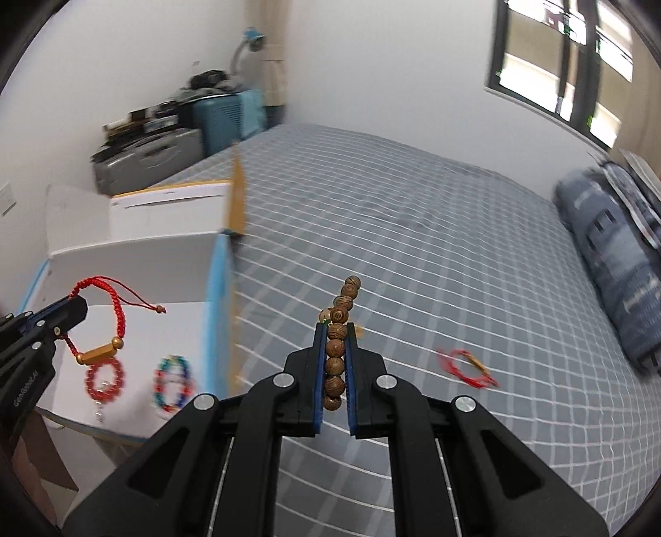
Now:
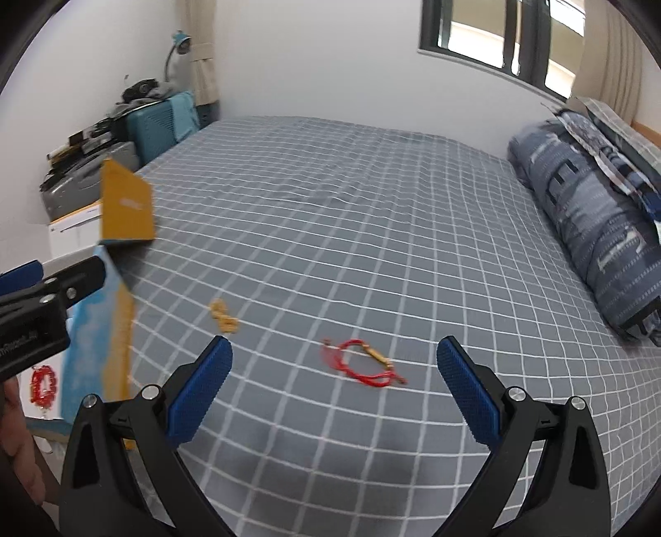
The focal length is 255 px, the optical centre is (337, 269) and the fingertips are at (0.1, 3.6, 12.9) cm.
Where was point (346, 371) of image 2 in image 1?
[459, 375]
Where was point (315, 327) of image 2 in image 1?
[429, 338]
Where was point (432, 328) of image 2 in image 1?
[509, 345]
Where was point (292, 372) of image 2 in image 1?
[420, 375]
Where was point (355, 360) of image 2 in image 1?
[463, 367]
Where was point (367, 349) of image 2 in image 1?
[473, 359]
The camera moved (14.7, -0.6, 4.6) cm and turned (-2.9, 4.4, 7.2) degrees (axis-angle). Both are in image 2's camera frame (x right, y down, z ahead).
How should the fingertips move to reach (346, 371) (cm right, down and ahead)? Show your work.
Same point in image 1: (459, 375)
Lens distortion: too large to triangulate
Depth by eye: about 27.1 cm
Right of the camera: about 1.0 cm
Down from the camera: about 11.5 cm
From the fingertips = (right, down, depth) - fingertips = (1.0, 11.5, 27.1) - (0.1, 3.6, 12.9) = (0.9, 7.9, 14.2) cm
Between the fingers? no
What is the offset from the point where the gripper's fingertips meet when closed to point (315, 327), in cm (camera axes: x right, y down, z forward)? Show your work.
Same point in image 1: (429, 338)
Lens distortion: too large to triangulate
Depth by eye: about 31.7 cm
Right of the camera: about -2.9 cm
Down from the camera: about 7.4 cm
From the fingertips = (right, down, depth) - fingertips = (-2.9, 7.4, 31.7) - (0.1, 3.6, 12.9) = (-3.0, 3.8, 18.8) cm
Between the fingers? no
